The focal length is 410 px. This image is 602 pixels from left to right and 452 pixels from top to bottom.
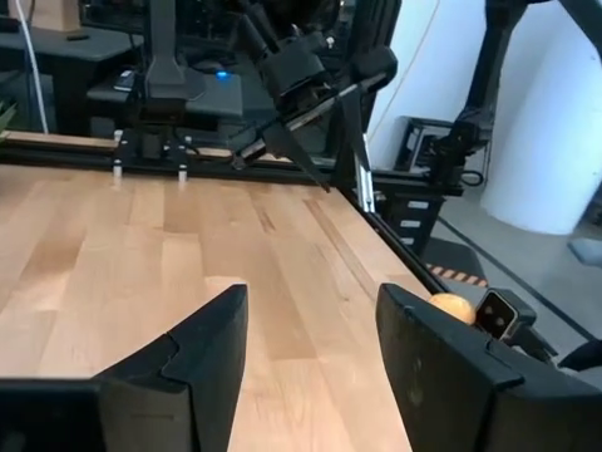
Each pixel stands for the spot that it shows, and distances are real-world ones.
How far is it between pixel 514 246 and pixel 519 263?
0.816ft

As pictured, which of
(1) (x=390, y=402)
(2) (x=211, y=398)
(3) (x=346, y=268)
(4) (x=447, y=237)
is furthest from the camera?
(4) (x=447, y=237)

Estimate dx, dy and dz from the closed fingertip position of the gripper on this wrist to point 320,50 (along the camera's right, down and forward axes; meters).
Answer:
(0.015, -0.174, 0.250)

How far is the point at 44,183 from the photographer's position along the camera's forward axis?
0.569 meters

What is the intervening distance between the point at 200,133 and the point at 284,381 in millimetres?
717

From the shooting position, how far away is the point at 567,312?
7.382 feet

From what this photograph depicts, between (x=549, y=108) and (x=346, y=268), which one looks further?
(x=549, y=108)

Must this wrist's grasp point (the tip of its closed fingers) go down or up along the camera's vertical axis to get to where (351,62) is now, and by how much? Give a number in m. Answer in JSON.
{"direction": "up", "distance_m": 0.180}

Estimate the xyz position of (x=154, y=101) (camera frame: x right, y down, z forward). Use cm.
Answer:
(-22.7, -19.3, 61.4)

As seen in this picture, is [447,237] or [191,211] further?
[447,237]

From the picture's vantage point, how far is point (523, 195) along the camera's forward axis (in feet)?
10.579

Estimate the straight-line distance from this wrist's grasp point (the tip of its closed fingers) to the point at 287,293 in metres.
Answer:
0.350

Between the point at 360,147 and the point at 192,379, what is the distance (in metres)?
0.375

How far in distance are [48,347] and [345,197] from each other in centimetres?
56.4

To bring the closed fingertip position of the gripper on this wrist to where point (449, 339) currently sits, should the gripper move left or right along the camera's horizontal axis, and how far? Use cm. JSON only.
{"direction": "right", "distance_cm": 2.5}

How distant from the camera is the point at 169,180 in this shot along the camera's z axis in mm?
674

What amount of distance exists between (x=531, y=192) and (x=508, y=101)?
733 millimetres

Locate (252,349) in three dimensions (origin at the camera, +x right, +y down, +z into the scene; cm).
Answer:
(-4.5, 11.2, 36.6)

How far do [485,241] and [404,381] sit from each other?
3040 millimetres

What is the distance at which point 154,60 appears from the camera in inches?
23.59

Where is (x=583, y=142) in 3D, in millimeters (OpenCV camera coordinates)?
(1951, -577, 2956)

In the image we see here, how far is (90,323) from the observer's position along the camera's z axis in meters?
0.351

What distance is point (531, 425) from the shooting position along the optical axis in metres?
0.049

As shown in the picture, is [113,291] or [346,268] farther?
[346,268]

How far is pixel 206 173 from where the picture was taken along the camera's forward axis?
27.88 inches

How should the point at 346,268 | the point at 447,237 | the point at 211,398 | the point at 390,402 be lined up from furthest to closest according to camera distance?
the point at 447,237, the point at 346,268, the point at 390,402, the point at 211,398

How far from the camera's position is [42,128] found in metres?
0.874
